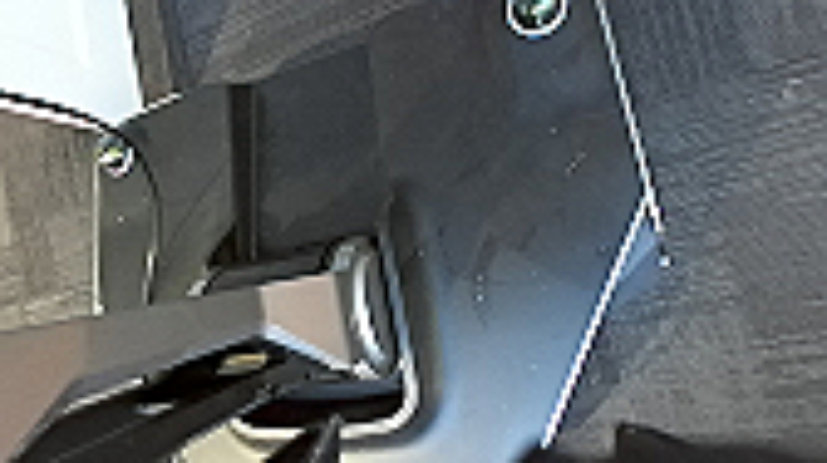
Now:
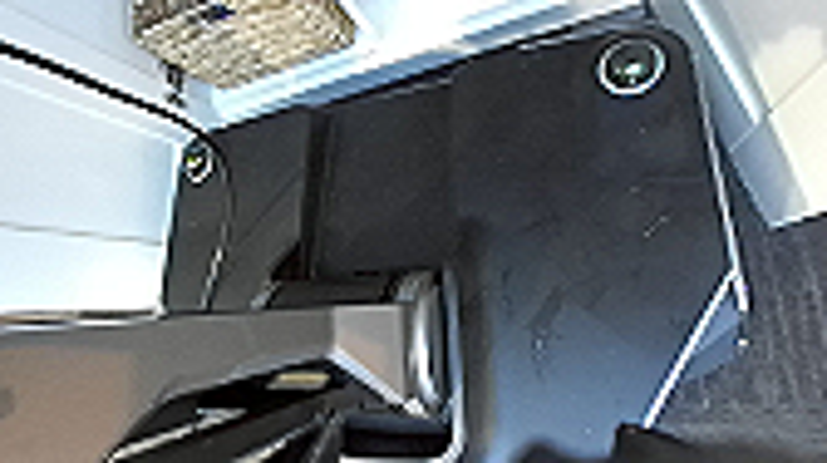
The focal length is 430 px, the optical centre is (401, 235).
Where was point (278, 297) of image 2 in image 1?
[214, 284]
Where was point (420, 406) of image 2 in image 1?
[369, 368]
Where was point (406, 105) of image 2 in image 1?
[325, 70]
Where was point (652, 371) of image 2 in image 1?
[583, 301]
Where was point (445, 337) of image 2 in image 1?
[387, 298]
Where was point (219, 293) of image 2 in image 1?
[158, 287]
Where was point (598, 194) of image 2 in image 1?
[519, 138]
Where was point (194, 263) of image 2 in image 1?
[128, 260]
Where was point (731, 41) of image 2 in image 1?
out of view
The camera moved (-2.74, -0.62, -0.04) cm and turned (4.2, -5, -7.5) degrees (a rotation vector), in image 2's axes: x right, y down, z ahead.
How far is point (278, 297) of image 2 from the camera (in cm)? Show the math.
Same point in image 1: (214, 284)
Lens distortion: small
With the camera's turn undone = (214, 284) rotated by (-4.2, 5, 7.5) degrees = (249, 292)
Shift in x = 249 − 278 = -29 px
Pixels from centre = 249 − 401 = -152 px
Depth = (focal length × move right − pixels from centre × move ahead) ÷ shift = (430 × (-2.74) − (-152) × (-0.04)) ÷ (-29) = (-1178.2 − 6.08) ÷ (-29) = -1184.28 ÷ (-29) = 40.8 cm
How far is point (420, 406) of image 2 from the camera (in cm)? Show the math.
Same point in image 1: (369, 368)
Lens distortion: small
With the camera's turn undone = (369, 368) rotated by (-4.2, 5, 7.5) degrees = (387, 400)
Shift in x = 387 − 420 = -33 px
Pixels from centre = 387 − 401 = -14 px
Depth = (focal length × move right − pixels from centre × move ahead) ÷ shift = (430 × (-2.74) − (-14) × (-0.04)) ÷ (-33) = (-1178.2 − 0.56) ÷ (-33) = -1178.76 ÷ (-33) = 35.7 cm
